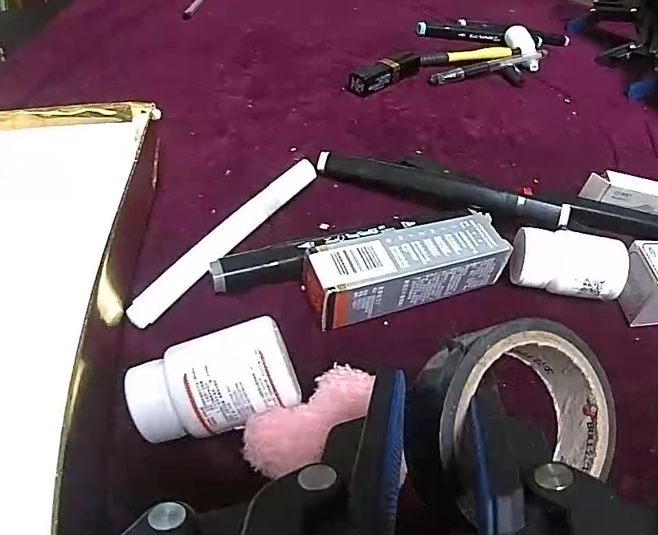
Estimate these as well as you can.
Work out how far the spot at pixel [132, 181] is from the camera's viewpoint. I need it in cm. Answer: I'd say 21.6 centimeters.
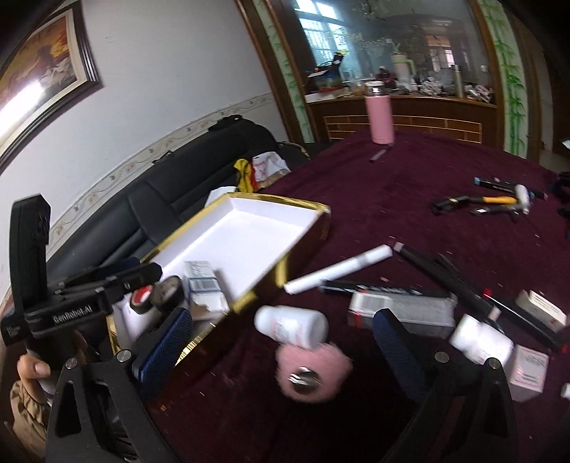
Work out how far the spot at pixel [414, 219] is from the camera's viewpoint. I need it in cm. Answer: I'd say 27.4 centimeters.
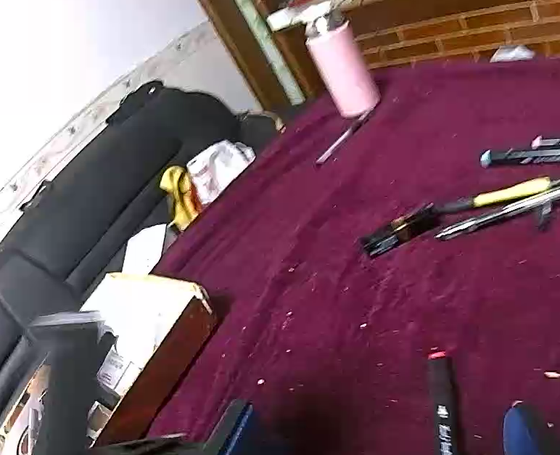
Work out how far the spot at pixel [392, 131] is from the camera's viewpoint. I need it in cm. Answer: I'd say 58.1 centimeters.
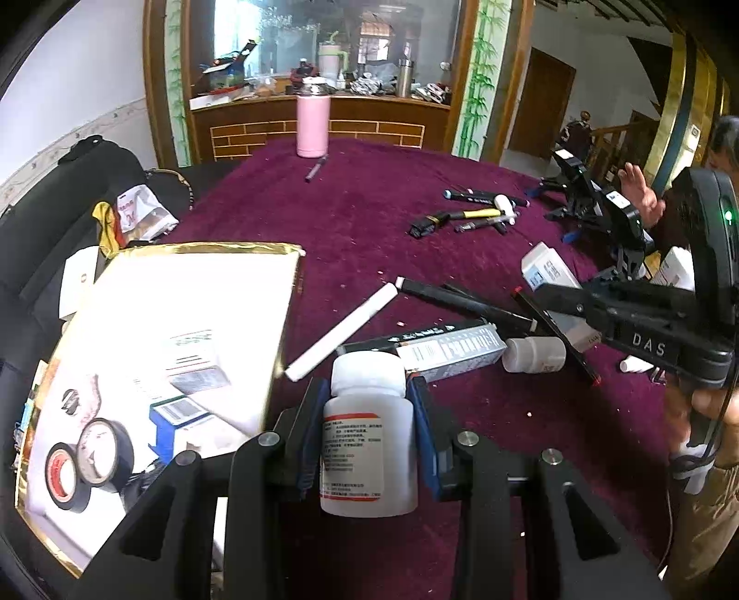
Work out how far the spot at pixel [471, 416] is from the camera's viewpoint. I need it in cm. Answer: I'd say 20.5 centimeters.
